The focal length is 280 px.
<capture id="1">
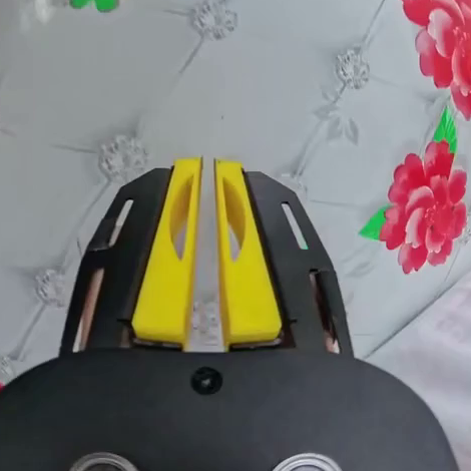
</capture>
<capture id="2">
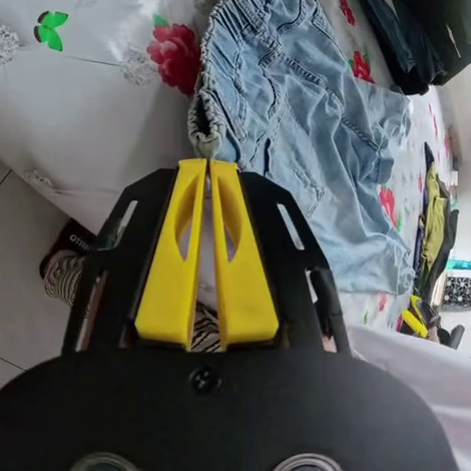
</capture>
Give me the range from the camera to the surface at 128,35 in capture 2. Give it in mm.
197
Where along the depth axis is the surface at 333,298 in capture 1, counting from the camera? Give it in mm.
78
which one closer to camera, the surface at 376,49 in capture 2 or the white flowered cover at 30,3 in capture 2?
white flowered cover at 30,3 in capture 2
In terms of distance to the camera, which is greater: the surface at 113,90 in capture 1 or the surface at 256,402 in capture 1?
surface at 113,90 in capture 1
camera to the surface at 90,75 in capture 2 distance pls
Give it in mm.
183
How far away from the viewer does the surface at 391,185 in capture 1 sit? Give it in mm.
224
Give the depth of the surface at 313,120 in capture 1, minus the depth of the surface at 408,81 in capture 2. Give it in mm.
-522
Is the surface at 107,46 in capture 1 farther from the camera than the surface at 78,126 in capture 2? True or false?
false
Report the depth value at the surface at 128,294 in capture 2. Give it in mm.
72
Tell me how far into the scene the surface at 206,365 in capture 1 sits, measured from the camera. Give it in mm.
57
